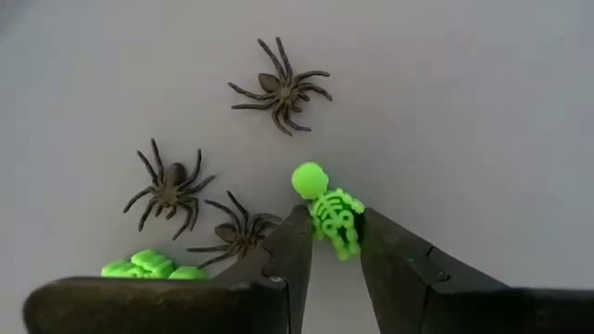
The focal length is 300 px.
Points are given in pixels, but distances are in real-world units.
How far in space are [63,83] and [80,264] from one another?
0.065 meters

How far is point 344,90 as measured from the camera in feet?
0.334

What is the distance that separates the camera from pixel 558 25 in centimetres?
9.8

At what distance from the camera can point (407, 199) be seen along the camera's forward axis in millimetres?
101

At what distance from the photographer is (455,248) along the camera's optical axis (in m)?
0.101

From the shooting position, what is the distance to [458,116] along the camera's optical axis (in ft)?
0.329

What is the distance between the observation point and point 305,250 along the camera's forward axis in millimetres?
78

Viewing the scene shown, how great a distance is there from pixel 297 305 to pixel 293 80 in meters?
0.070

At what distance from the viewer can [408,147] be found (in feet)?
0.332

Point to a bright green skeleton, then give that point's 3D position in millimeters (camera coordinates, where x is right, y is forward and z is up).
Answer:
(327, 212), at (9, 96, -14)

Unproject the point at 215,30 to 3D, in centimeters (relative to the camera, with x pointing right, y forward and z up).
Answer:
(-2.9, 10.4, 4.9)

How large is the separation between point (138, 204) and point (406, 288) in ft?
0.293

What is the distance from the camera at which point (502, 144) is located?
0.327 ft

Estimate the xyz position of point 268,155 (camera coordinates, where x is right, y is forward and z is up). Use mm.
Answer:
(-11, 103, 5)
